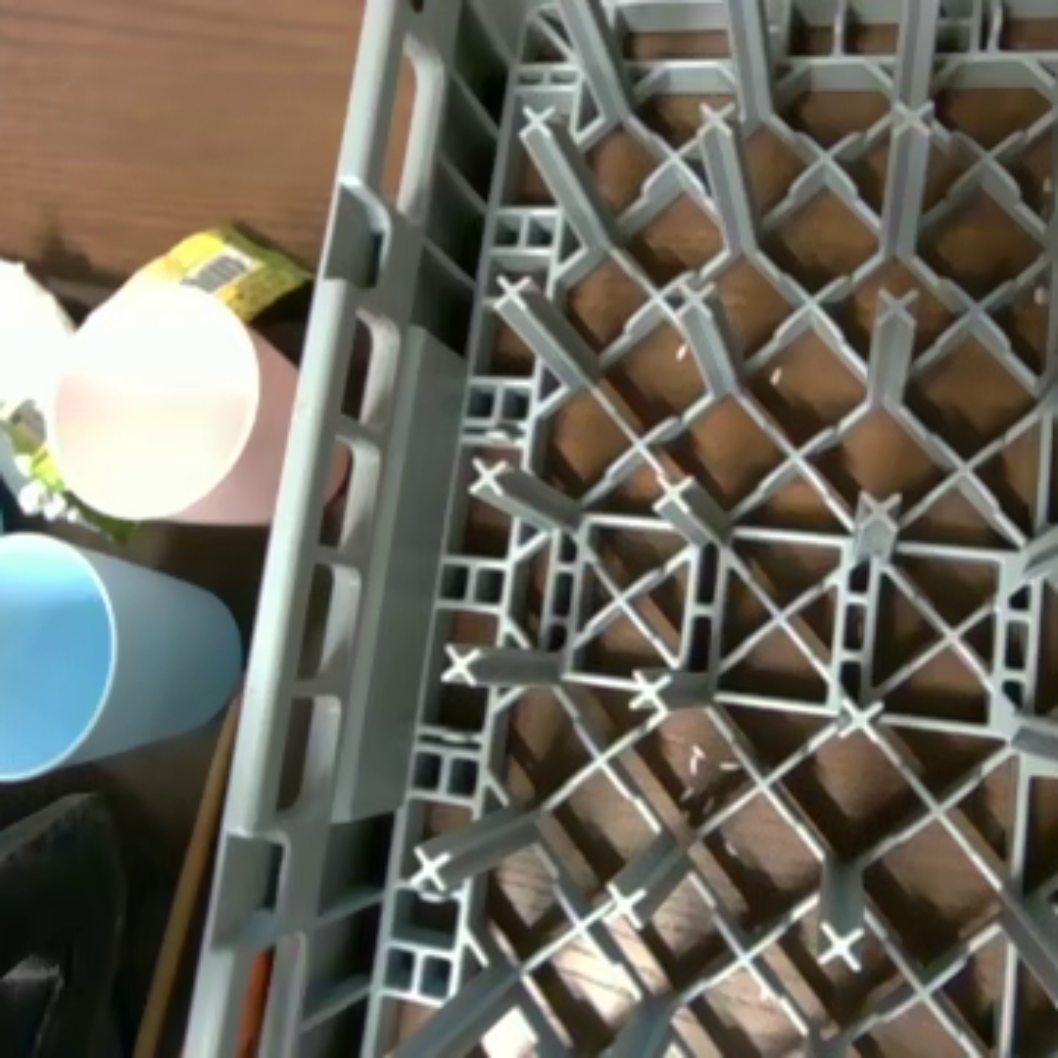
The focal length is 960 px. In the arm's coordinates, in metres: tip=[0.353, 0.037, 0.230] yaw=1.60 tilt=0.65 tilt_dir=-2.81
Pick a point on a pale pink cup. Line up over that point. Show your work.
Pale pink cup: pixel (174, 392)
Going straight down, the gripper lands at: (776, 760)
Gap right in the image: about -0.180 m
Gap up in the image: about 0.113 m
Image right, in the arm's axes = (cos(yaw), sin(yaw)) = (cos(1.60), sin(1.60)) = (-0.029, 1.000)
Image up, in the arm's axes = (-sin(yaw), cos(yaw)) = (-1.000, -0.029)
Move = gap right * image right + gap up * image up = -0.180 * (-0.029, 1.000) + 0.113 * (-1.000, -0.029) = (-0.108, -0.183) m
Goal = tip + move = (0.353, 0.037) + (-0.108, -0.183) = (0.245, -0.146) m
Length of the move = sqrt((-0.108)^2 + (-0.183)^2) = 0.212 m
Lined up already (within 0.02 m)? 0.212 >= 0.02, so no
